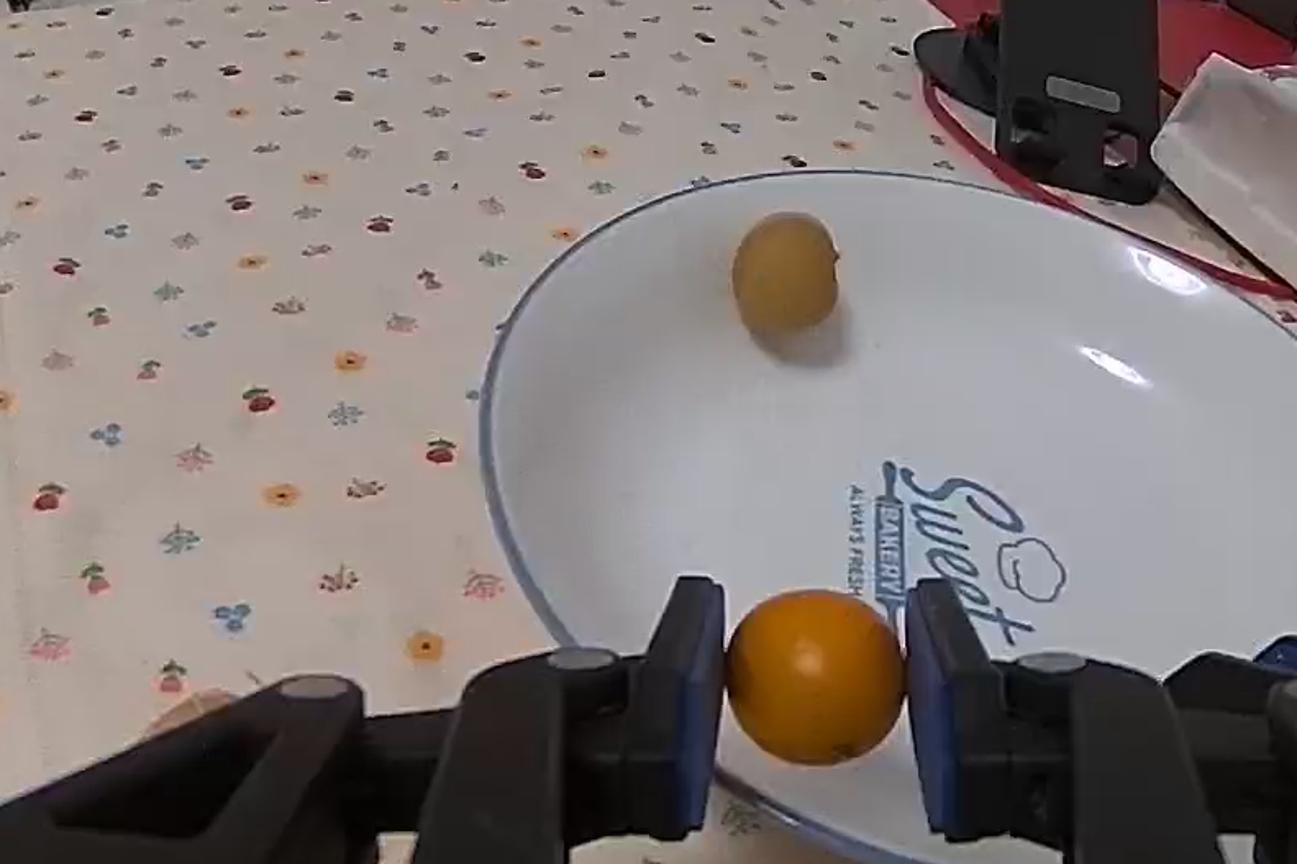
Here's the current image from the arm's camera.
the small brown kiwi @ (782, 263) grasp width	1.0 in.
